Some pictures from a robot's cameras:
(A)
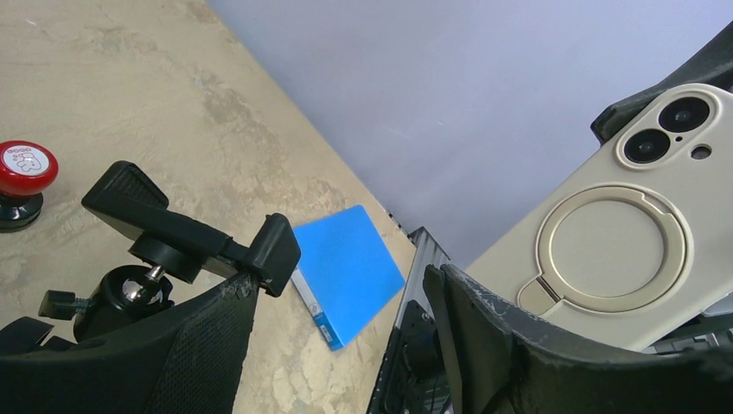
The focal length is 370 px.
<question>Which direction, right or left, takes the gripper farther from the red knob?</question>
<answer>right</answer>
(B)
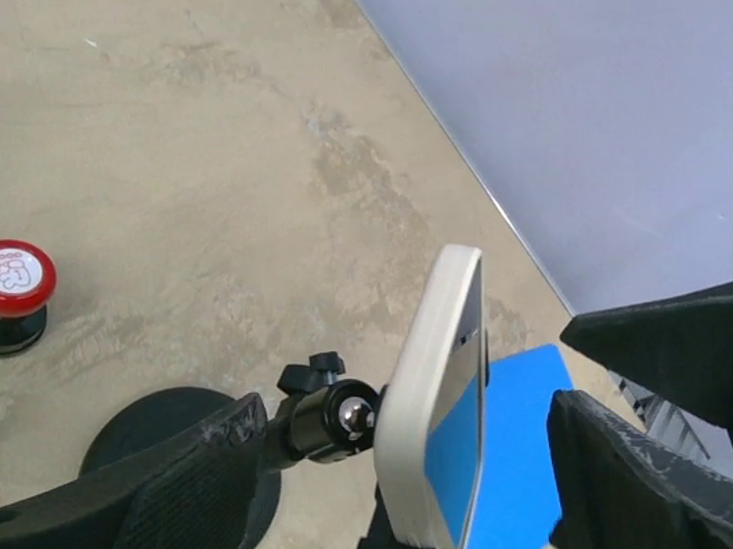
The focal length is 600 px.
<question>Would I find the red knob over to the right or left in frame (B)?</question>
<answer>left</answer>
